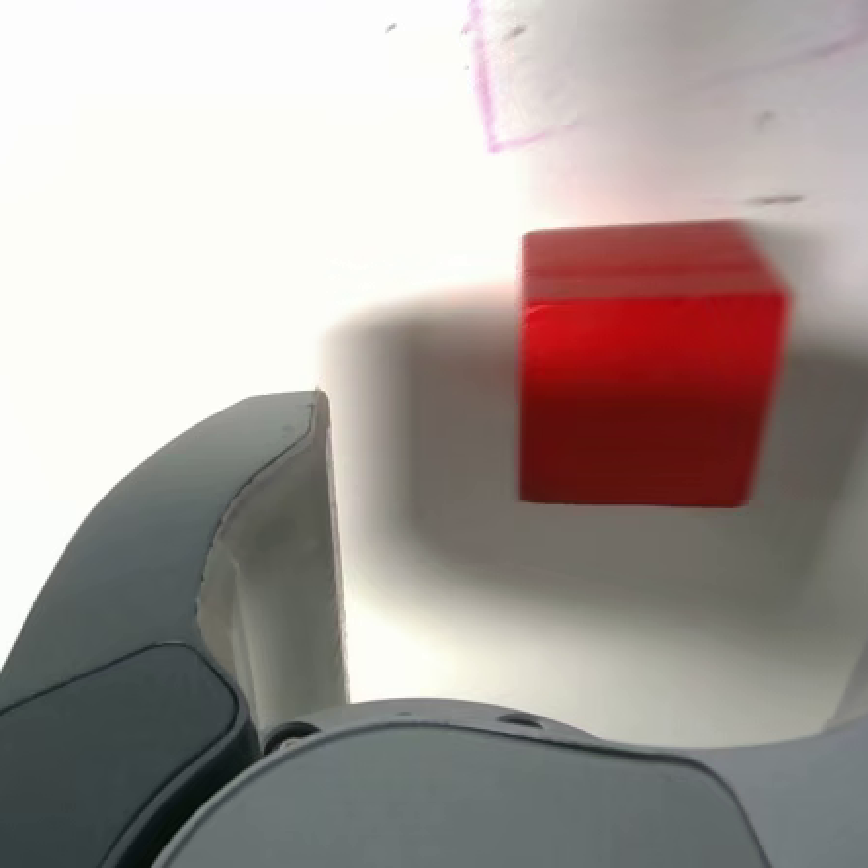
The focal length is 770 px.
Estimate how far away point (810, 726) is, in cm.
20.9
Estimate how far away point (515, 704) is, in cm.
23.0
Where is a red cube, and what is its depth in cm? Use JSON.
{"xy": [650, 321], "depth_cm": 11.7}
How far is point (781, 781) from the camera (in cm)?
5.5
